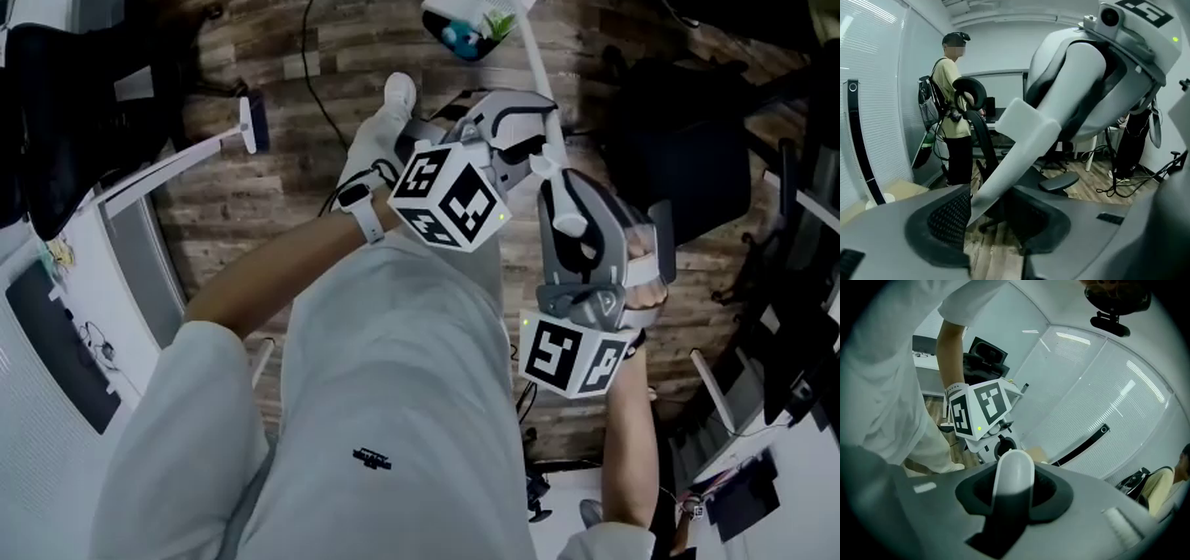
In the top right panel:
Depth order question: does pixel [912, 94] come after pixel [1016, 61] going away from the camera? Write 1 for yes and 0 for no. 0
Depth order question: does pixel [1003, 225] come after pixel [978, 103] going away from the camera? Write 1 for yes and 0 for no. 1
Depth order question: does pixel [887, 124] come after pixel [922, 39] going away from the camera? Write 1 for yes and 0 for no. 0
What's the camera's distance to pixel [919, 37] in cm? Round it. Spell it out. seventy-one centimetres
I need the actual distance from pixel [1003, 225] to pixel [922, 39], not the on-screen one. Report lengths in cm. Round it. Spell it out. two hundred thirty-eight centimetres
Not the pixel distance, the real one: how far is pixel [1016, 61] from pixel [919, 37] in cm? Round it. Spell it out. one hundred seventy centimetres
